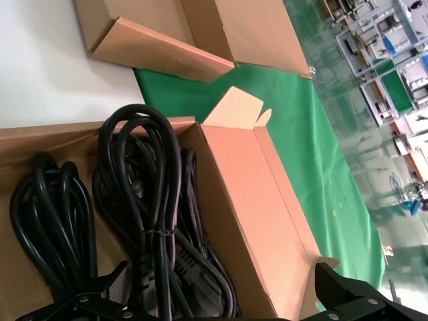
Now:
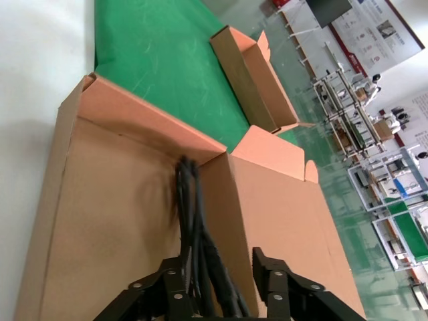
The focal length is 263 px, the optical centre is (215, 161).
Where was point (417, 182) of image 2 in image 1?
[407, 38]
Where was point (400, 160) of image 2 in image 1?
[391, 16]
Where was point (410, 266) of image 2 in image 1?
[393, 120]
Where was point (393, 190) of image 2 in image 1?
[382, 51]
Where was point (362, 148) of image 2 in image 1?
[351, 8]
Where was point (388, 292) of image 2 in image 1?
[373, 148]
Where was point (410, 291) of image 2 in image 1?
[392, 142]
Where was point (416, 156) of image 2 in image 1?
[409, 8]
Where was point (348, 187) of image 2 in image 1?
[337, 57]
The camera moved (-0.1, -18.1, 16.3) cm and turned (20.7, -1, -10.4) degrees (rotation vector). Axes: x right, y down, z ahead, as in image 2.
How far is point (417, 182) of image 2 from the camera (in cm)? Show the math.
Same point in image 1: (407, 38)
Lens distortion: small
Without the rotation = (407, 38) rotated by (-20.7, 1, 10.4) degrees = (410, 173)
Parallax in y = 173 - 182 = -9 px, too small to triangulate
Estimated depth: about 437.0 cm
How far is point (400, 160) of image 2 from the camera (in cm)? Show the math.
Same point in image 1: (391, 16)
Lens distortion: small
Without the rotation = (391, 16) rotated by (-20.7, 1, 10.4) degrees = (393, 152)
Parallax in y = 152 - 160 = -8 px, too small to triangulate
Estimated depth: about 460.3 cm
